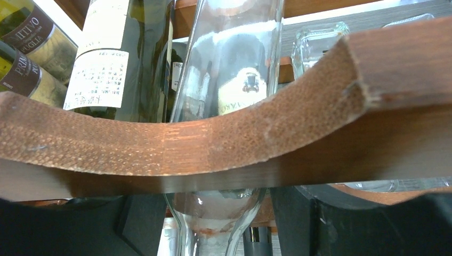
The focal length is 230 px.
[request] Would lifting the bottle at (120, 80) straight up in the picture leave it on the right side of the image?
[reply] No
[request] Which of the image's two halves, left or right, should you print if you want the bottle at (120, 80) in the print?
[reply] Left
